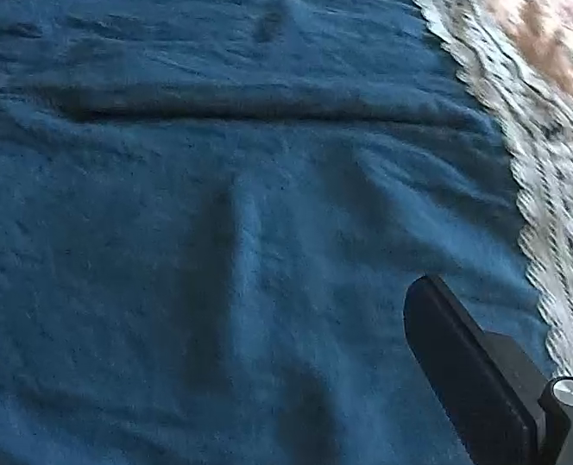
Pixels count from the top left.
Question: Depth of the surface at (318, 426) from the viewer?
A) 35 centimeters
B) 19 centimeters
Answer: B) 19 centimeters

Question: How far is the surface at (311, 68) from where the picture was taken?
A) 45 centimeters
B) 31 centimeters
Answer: B) 31 centimeters

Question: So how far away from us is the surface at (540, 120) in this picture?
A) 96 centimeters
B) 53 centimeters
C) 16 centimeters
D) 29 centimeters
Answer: D) 29 centimeters

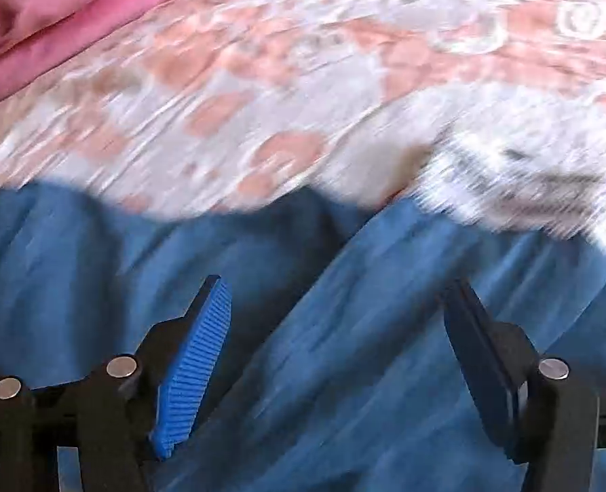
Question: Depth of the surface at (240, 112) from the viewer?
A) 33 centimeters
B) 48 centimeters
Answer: A) 33 centimeters

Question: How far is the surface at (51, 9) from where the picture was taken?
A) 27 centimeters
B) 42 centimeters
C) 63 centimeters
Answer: B) 42 centimeters

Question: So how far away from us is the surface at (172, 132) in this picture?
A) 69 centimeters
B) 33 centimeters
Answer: B) 33 centimeters

